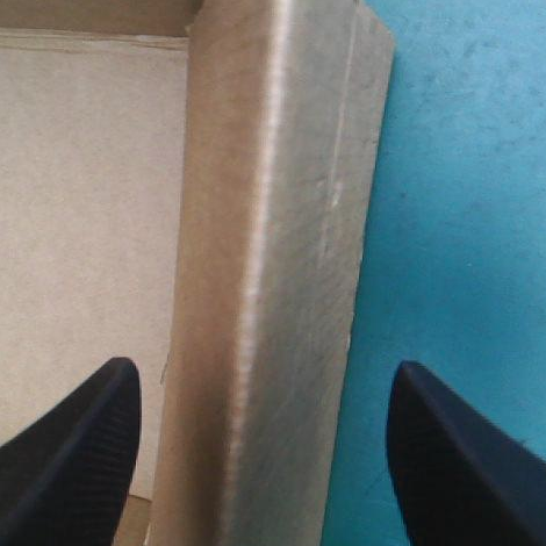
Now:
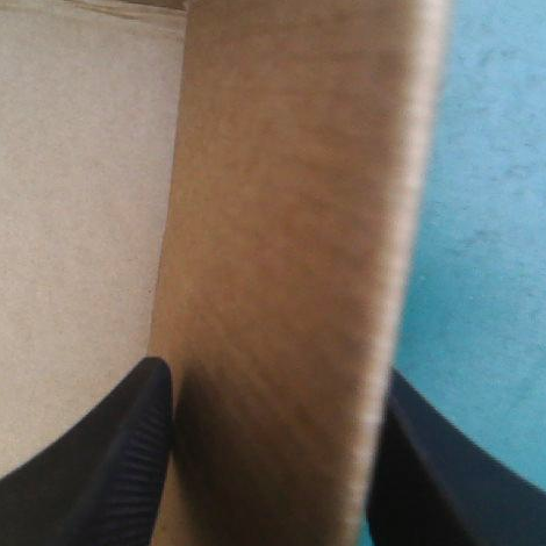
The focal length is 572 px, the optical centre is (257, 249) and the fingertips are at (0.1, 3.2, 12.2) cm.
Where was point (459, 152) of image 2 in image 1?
[450, 134]
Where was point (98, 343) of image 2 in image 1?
[154, 320]
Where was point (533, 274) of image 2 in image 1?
[525, 240]
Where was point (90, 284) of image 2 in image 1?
[147, 270]
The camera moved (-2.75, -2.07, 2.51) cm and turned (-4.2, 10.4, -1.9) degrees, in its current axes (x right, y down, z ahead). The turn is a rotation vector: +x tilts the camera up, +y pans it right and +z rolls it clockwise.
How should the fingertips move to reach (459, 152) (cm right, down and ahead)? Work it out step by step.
In image 1: (450, 134)
Lens distortion: small
Corrected for the turn = (450, 134) rotated by (4.2, -10.4, 1.9) degrees = (346, 100)
Parallax in x = 346 - 459 = -113 px
Pixels from centre = 346 - 257 = 89 px
Depth = (focal length · move right - pixels from centre · move ahead) / parallax = (572 · (-2.75) - 89 · 2.51) / (-113) = (-1573 - 223.39) / (-113) = -1796.39 / (-113) = 15.9 cm
Right of the camera = (x - centre x) · depth / focal length = (459 - 257) · 15.9 / 572 = 5.6 cm
Down from the camera = (y - centre y) · depth / focal length = (152 - 249) · 15.9 / 572 = -2.7 cm
Offset = (right, down, depth) - fingertips = (5.6, -2.7, 15.9) - (0.1, 3.2, 12.2) = (5.5, -5.9, 3.7) cm
Would closing now pinch that exact spot? no
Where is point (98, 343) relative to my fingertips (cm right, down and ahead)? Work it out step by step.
In image 1: (154, 320)
Lens distortion: small
Corrected for the turn = (154, 320) rotated by (4.2, -10.4, 1.9) degrees = (41, 275)
Parallax in y = 275 - 343 = -68 px
Pixels from centre = 275 - 249 = 26 px
Depth = (focal length · move down - pixels from centre · move ahead) / parallax = (572 · (-2.07) - 26 · 2.51) / (-68) = (-1184.04 - 65.26) / (-68) = -1249.3 / (-68) = 18.4 cm
Right of the camera = (x - centre x) · depth / focal length = (98 - 257) · 18.4 / 572 = -5.1 cm
Down from the camera = (y - centre y) · depth / focal length = (343 - 249) · 18.4 / 572 = 3.0 cm
Offset = (right, down, depth) - fingertips = (-5.1, 3.0, 18.4) - (0.1, 3.2, 12.2) = (-5.2, -0.2, 6.2) cm
Would closing now pinch that exact spot? no
